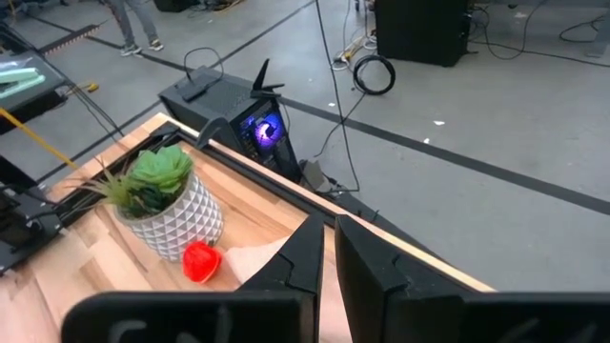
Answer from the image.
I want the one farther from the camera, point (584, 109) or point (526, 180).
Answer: Point (584, 109).
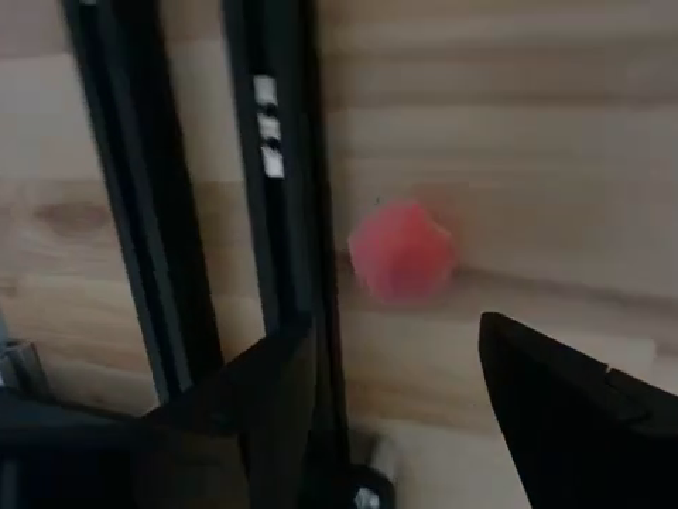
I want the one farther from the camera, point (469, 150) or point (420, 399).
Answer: Point (420, 399).
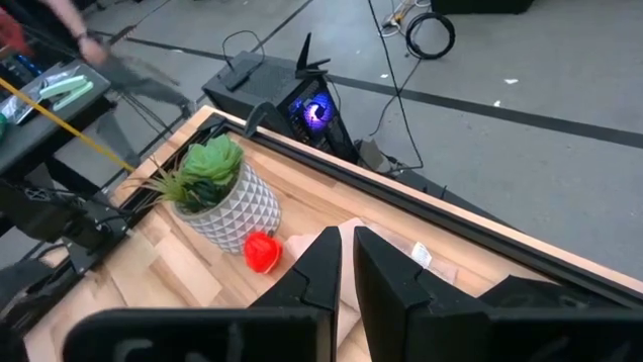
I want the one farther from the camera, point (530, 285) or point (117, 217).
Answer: Point (117, 217).
